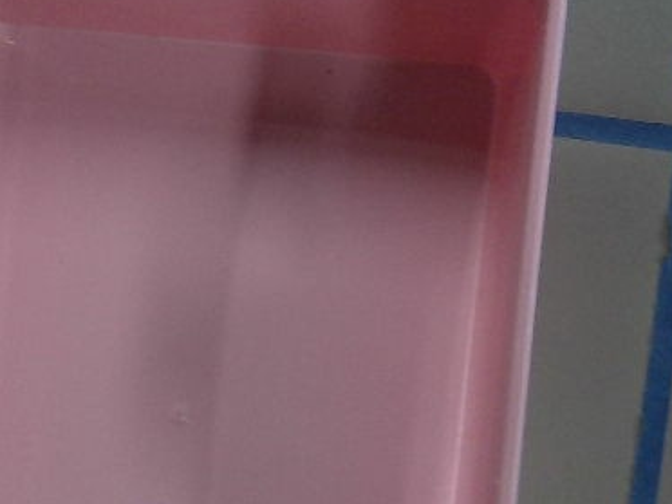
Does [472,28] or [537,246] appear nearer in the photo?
[537,246]

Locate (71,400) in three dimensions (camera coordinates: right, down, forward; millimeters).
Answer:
(-111, 62, 353)

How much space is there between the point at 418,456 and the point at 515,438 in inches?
4.33

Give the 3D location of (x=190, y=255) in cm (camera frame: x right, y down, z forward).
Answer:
(-6.0, 0.1, 34.6)

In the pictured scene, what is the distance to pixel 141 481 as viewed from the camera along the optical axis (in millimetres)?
350

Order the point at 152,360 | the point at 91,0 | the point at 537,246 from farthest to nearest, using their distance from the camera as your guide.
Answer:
the point at 152,360 → the point at 91,0 → the point at 537,246

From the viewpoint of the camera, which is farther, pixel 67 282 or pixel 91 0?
pixel 67 282

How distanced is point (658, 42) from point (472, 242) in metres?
0.11

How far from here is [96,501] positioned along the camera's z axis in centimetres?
35.2

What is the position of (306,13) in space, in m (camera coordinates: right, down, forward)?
(-0.011, -0.086, 0.297)

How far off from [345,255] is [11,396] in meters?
0.15

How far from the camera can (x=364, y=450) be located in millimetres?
339

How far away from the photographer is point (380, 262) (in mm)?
337

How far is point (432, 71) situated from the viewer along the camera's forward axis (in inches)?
13.11

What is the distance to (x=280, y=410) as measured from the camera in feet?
1.12

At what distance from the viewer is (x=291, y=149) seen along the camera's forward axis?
340 mm

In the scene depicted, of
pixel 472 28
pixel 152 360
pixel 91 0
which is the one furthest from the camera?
pixel 152 360

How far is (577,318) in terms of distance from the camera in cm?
33.0

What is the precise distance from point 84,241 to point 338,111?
0.396 feet

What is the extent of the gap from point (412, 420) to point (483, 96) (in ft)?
0.43

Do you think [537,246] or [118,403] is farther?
[118,403]

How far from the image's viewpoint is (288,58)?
0.34m

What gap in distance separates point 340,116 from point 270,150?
32mm
